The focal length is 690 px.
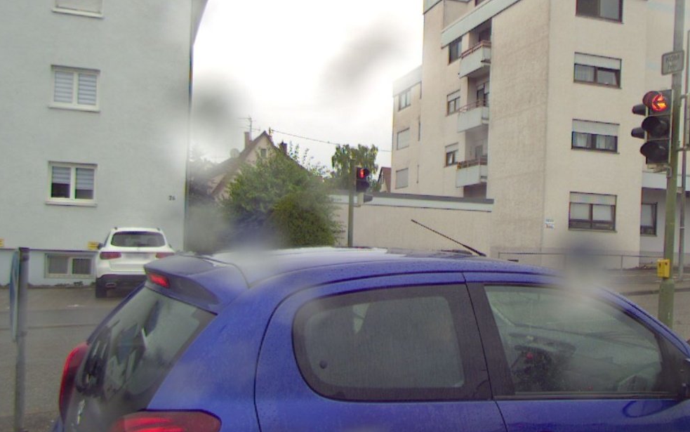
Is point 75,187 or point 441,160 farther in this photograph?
point 441,160

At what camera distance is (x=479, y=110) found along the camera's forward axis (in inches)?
1334

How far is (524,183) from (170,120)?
631 inches

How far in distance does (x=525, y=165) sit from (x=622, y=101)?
518 centimetres

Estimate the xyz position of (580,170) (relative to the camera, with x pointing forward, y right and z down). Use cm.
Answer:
(2959, 1019, -189)

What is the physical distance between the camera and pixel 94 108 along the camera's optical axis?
66.8 ft

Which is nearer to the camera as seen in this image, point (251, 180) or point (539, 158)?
point (251, 180)

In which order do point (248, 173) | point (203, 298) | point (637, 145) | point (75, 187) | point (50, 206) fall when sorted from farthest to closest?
point (75, 187), point (50, 206), point (248, 173), point (637, 145), point (203, 298)

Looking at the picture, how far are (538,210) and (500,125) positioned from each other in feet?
17.1

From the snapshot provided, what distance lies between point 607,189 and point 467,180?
26.4 feet

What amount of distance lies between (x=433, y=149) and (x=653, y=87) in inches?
1265

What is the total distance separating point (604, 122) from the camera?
30.1 m

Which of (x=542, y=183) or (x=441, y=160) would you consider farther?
(x=441, y=160)

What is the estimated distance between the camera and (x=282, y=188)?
1777 cm

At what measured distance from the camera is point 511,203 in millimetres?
31142

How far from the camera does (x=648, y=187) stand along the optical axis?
3272cm

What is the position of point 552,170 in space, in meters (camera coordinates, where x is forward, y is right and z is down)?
(29.23, 8.90, -1.88)

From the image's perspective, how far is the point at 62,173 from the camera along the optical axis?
20.3m

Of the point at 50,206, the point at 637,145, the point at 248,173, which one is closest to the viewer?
the point at 637,145

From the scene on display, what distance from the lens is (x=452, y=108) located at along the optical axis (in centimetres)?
3745

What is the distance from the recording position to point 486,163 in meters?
33.6

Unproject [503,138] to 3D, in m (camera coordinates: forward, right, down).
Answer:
(32.09, 7.44, -3.44)

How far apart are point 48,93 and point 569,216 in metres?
20.7
